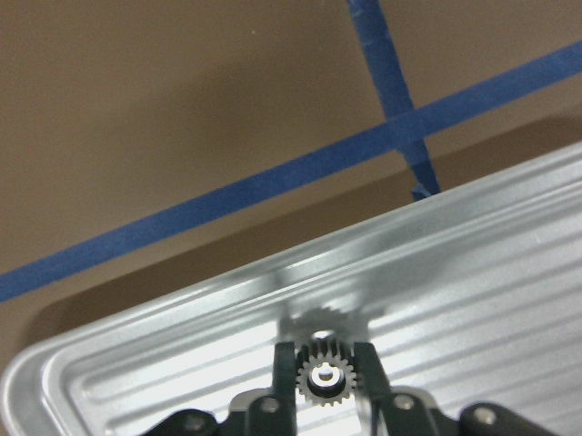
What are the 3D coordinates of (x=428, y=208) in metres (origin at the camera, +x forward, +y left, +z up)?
(0.144, -0.045, 0.002)

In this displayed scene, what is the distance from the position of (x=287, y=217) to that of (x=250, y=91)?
0.04 meters

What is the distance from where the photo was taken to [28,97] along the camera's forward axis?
0.14 metres

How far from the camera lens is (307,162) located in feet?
0.48

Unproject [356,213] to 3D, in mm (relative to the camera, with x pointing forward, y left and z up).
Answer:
(149, -21, 1)

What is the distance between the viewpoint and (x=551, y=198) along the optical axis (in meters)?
0.14

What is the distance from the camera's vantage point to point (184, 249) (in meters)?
0.15

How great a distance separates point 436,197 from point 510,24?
2.41 inches

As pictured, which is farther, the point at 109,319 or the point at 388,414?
the point at 109,319

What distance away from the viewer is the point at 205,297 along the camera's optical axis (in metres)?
0.15

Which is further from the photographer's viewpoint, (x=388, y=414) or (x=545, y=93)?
(x=545, y=93)

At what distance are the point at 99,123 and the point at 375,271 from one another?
110 millimetres

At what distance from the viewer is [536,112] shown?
142 mm

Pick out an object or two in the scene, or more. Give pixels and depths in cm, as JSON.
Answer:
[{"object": "small silver bearing gear", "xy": [323, 376], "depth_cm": 14.8}, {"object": "ribbed metal tray", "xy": [137, 345], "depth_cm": 15.8}]

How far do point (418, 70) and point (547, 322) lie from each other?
103 mm

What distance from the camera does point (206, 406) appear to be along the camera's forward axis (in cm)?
16.3

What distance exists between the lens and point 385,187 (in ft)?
0.48
